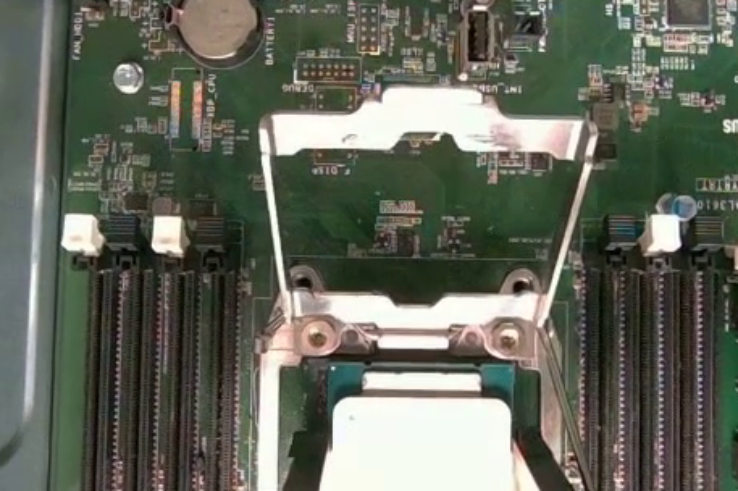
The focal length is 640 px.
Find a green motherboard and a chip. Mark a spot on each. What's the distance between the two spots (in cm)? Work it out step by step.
Green motherboard: at (730, 73), depth: about 16.7 cm
Chip: at (687, 7), depth: about 16.8 cm
Difference across the image: about 2.1 cm
Depth difference = 16.8 - 16.7 = 0.1 cm
Distance = sqrt(difference across the image^2 + depth difference^2) = sqrt(2.1^2 + 0.1^2) = 2.1 cm
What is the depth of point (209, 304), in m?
0.160
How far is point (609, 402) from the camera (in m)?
0.160
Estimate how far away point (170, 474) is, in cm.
15.8
